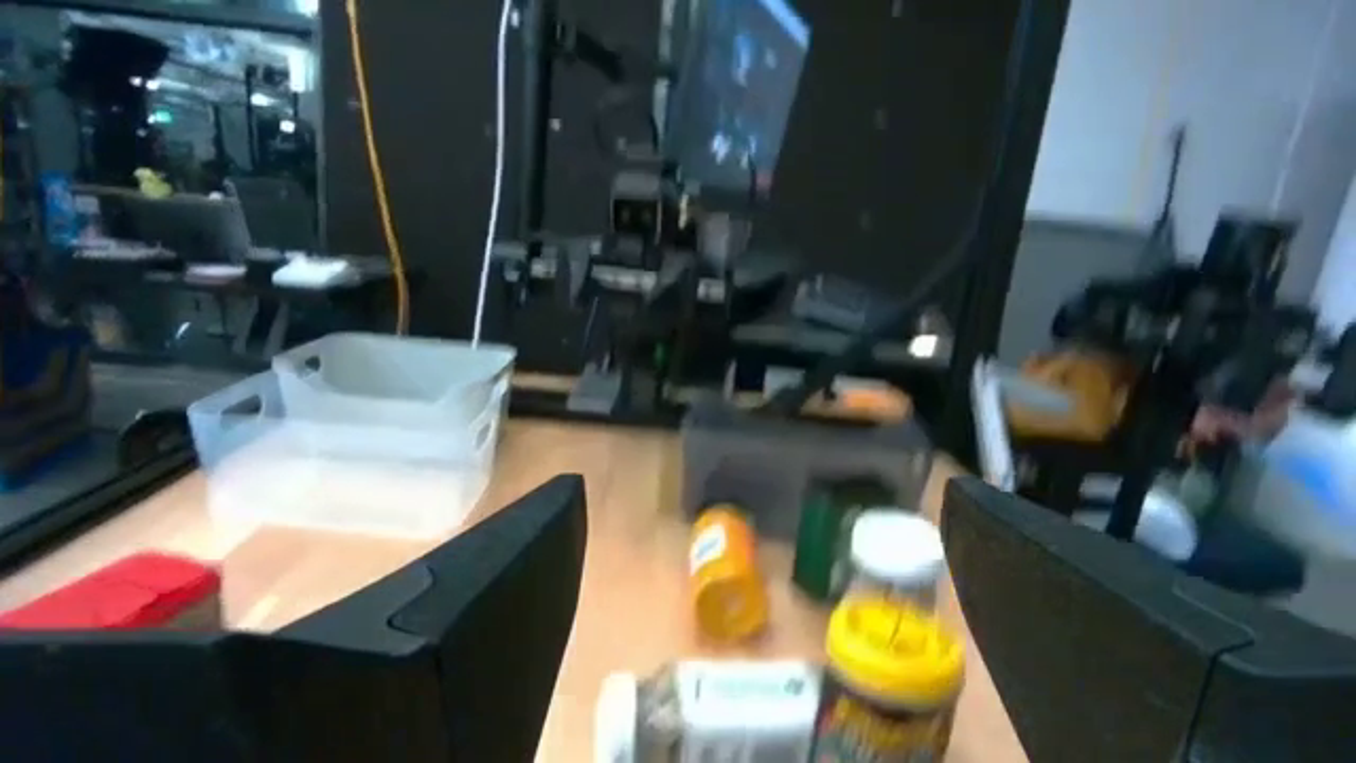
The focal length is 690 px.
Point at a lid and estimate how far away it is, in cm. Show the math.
Location: (897, 655)
Endpoints: (828, 634), (963, 671)
Apparent size = √((963 − 828)² + (671 − 634)²) = 140 px
True size ≈ 4.7 cm
Depth = focal length × true size ÷ apparent size = 690 × 4.7 ÷ 140 = 23.2 cm
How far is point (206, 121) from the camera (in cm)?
277.6
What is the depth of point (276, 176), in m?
2.855
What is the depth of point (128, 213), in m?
2.393
